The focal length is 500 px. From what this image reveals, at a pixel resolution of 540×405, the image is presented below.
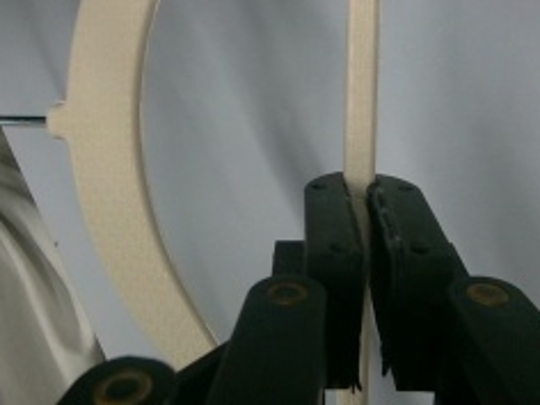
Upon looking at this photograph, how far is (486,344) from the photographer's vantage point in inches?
2.19

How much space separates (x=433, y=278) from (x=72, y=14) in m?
0.195

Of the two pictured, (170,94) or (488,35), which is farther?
(170,94)

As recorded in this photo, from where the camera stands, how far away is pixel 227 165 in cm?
18.9

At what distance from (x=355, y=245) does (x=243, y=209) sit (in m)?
0.119

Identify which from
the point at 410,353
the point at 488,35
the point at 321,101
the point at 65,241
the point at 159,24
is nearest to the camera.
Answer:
the point at 410,353

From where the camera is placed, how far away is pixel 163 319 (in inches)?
3.93

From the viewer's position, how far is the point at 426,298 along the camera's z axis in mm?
69

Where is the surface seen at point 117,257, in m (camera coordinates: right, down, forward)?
(-0.029, 0.011, 0.100)

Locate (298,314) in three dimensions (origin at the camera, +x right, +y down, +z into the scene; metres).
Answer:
(0.004, 0.014, 0.062)

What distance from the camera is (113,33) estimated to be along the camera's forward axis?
3.61 inches

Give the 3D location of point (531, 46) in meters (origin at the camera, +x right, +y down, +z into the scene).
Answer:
(0.083, -0.049, 0.149)

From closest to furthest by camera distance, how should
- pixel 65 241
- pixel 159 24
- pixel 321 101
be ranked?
pixel 321 101, pixel 159 24, pixel 65 241

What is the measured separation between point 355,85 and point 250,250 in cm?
11.3

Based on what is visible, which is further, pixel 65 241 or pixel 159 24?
pixel 65 241

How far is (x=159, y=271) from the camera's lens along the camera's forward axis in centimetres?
9.9

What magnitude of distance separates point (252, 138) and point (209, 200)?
0.029 m

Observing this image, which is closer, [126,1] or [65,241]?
[126,1]

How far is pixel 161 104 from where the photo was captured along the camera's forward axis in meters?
0.197

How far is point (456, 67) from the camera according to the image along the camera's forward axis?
15.7 cm

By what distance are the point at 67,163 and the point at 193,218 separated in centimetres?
6.3

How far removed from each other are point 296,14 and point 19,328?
0.674 ft

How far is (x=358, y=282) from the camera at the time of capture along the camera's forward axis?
71 millimetres
